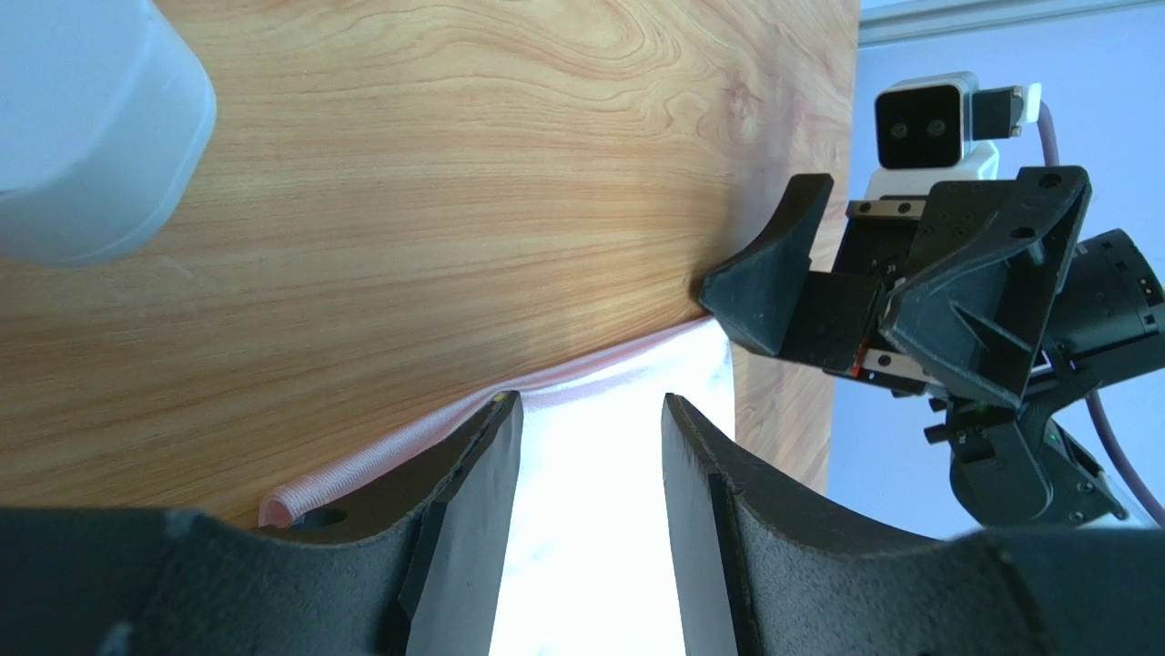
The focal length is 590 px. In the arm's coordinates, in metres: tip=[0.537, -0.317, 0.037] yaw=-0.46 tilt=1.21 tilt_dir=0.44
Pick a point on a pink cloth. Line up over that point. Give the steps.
Pink cloth: at (601, 370)
Spot straight below the gripper: (521, 400)
Error right in the image ≈ 0.039 m
Error up in the image ≈ 0.005 m
Image right, in the arm's axes = (cos(yaw), sin(yaw)) = (cos(-0.46), sin(-0.46)) = (0.896, -0.444)
Image up, in the arm's axes = (-sin(yaw), cos(yaw)) = (0.444, 0.896)
Move = error right · image right + error up · image up = 0.039 · (0.896, -0.444) + 0.005 · (0.444, 0.896) = (0.037, -0.013) m
Goal = tip + move = (0.537, -0.317) + (0.037, -0.013) = (0.574, -0.330) m
Distance to move = √(0.037² + (-0.013)²) = 0.039 m
Lined up before the move (within 0.02 m)? 0.039 ≥ 0.02, so no
